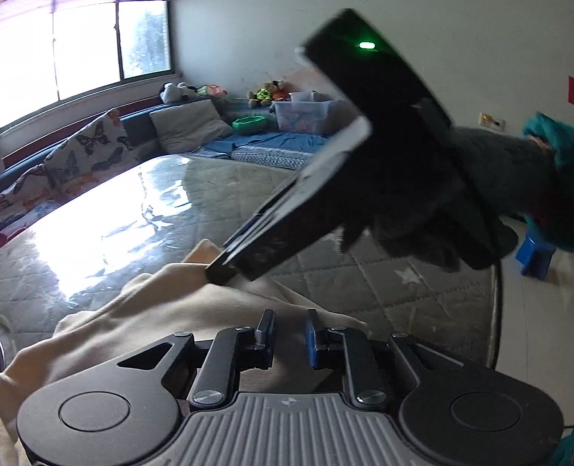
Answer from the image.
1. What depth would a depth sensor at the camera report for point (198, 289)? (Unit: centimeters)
19.7
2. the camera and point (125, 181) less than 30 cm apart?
no
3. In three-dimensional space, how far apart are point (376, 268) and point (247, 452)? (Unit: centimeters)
22.2
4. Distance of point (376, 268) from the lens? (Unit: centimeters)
24.3
